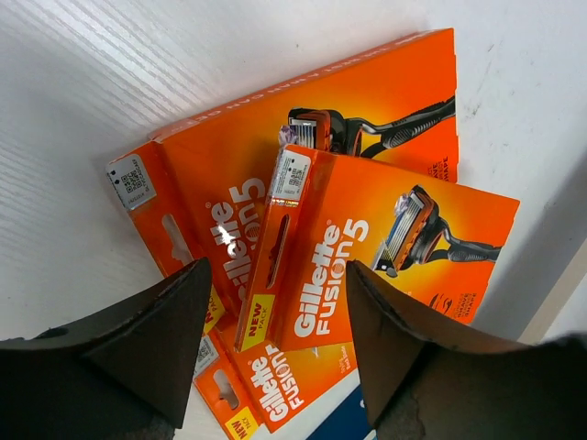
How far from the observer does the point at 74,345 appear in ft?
0.199

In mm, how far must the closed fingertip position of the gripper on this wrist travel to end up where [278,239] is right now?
15

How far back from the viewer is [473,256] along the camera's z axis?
0.244 metres

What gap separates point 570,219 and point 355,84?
0.401 meters

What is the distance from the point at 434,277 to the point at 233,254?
13.1 centimetres

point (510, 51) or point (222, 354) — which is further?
point (510, 51)

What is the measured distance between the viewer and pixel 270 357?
0.212 metres

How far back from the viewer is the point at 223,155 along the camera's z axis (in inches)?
6.16

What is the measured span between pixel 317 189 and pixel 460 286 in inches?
5.91

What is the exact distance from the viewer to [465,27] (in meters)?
0.238

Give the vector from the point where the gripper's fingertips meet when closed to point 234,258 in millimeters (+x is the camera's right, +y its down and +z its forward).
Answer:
(-23, 0, 27)

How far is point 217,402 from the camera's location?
0.210 meters

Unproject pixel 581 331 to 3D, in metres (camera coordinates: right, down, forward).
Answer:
(0.313, 0.116, 0.384)

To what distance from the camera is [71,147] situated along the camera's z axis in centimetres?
14.5

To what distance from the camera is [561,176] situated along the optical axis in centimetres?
38.2

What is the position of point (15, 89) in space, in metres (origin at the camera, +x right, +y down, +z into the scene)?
(-0.101, -0.049, 0.130)

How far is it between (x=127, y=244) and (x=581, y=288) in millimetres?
390

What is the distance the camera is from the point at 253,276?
15.8 centimetres

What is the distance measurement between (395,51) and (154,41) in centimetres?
11.8

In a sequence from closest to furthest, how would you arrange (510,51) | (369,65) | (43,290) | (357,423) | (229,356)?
(43,290) → (369,65) → (229,356) → (510,51) → (357,423)

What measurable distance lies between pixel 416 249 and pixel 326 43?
124 millimetres

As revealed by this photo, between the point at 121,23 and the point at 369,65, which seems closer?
the point at 121,23

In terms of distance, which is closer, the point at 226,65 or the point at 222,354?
the point at 226,65

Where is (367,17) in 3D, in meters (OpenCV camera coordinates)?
(0.042, -0.113, 0.196)

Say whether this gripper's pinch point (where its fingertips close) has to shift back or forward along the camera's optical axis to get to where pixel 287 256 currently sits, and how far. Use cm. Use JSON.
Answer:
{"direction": "forward", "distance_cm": 1.9}

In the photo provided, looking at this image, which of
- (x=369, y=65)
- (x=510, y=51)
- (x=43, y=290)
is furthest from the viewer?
(x=510, y=51)

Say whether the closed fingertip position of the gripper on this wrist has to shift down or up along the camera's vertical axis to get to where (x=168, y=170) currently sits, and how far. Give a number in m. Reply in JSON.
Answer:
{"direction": "up", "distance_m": 0.039}
